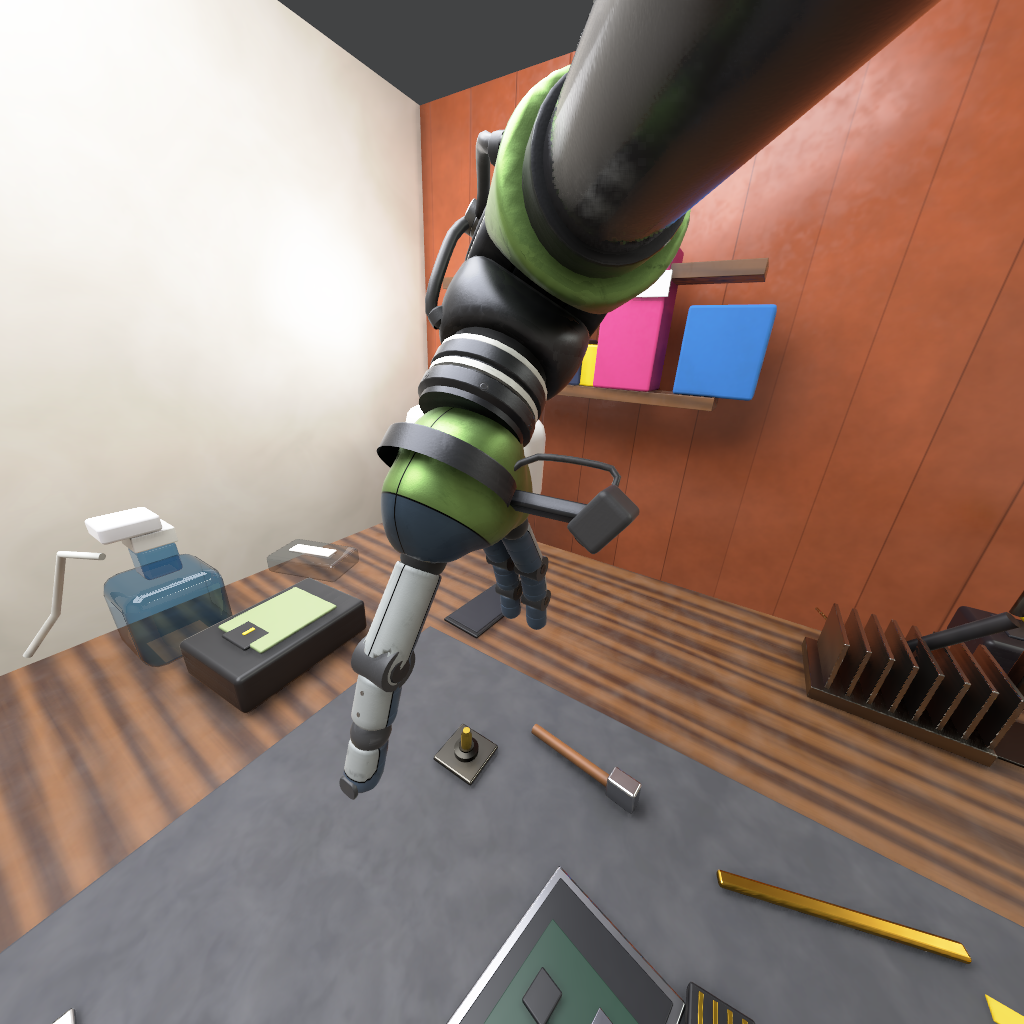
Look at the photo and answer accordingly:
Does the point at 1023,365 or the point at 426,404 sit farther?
the point at 1023,365

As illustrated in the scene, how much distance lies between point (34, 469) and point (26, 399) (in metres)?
0.179

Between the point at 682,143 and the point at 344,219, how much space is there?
6.404ft

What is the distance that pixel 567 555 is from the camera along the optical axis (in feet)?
3.943

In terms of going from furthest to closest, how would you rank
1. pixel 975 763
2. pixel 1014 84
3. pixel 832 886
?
pixel 1014 84
pixel 975 763
pixel 832 886

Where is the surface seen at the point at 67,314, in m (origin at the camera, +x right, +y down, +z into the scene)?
(-1.152, -0.512, 1.008)

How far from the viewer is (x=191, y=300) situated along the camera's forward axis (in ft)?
3.971

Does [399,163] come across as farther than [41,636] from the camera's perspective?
Yes

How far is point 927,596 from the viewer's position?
1.287 meters

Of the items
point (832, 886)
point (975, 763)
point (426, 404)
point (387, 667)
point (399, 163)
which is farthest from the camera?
point (399, 163)

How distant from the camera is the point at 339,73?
4.617ft

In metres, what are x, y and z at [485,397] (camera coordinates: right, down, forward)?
(-0.011, -0.049, 0.166)

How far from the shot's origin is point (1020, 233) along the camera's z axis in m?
0.981

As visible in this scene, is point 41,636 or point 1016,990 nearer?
point 1016,990

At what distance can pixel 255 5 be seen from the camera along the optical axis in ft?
3.846

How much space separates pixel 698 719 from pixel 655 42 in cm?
80.6

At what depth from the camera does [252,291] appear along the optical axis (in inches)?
52.81

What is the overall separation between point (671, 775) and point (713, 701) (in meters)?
0.201

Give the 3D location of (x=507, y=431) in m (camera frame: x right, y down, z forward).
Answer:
(-0.002, -0.037, 0.177)

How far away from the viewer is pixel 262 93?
1.236 metres

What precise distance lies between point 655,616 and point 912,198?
1333 mm

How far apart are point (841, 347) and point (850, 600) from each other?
2.872ft

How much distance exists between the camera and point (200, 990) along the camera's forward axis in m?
0.359
